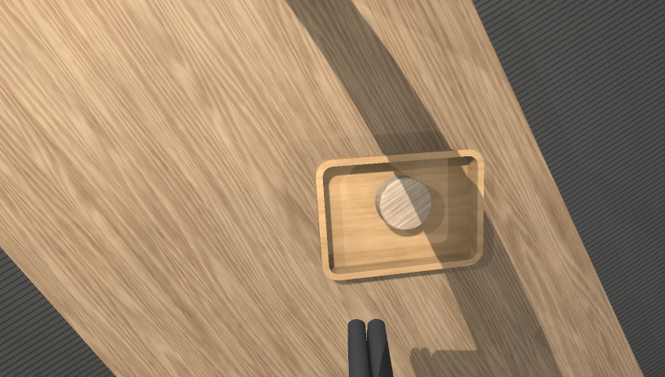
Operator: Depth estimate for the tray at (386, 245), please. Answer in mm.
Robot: 339 millimetres or so.
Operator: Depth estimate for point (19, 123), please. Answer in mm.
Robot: 285 millimetres or so.
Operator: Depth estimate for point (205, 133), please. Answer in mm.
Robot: 304 millimetres or so.
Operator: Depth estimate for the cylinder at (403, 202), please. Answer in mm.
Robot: 310 millimetres or so.
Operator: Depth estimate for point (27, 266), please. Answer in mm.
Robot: 304 millimetres or so.
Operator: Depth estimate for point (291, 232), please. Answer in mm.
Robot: 328 millimetres or so.
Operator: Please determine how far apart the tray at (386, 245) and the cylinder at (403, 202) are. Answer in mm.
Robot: approx 56 millimetres
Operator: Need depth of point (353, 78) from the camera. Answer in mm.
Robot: Around 311 millimetres.
